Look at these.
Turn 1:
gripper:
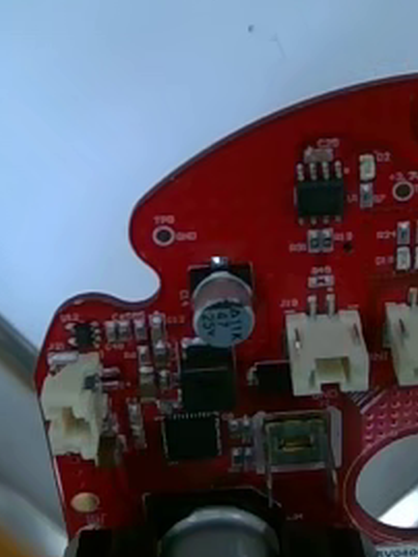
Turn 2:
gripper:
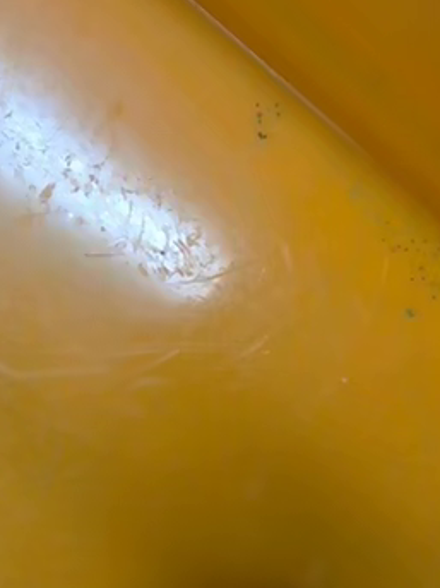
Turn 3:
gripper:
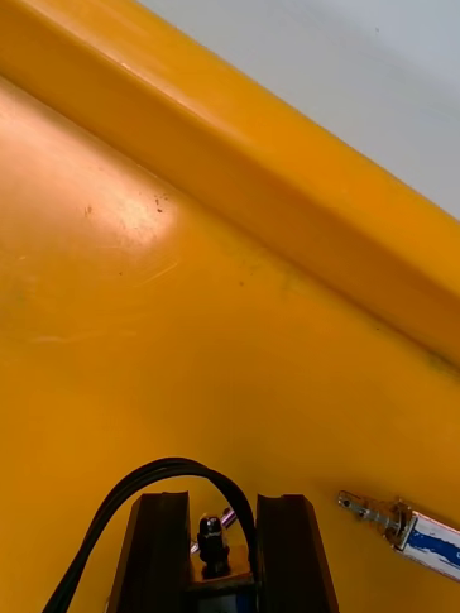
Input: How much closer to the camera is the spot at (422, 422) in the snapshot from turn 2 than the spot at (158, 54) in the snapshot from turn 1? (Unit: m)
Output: 0.056 metres
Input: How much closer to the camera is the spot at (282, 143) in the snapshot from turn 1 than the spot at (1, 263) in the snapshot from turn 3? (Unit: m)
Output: 0.071 metres
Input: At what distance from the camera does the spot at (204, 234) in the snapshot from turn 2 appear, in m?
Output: 0.112 metres
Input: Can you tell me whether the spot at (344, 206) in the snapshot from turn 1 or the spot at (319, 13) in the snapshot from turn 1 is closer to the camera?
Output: the spot at (344, 206) in the snapshot from turn 1
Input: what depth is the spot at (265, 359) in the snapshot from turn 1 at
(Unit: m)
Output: 0.107 metres
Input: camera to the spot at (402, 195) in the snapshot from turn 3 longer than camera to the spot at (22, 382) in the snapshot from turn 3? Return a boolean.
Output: false
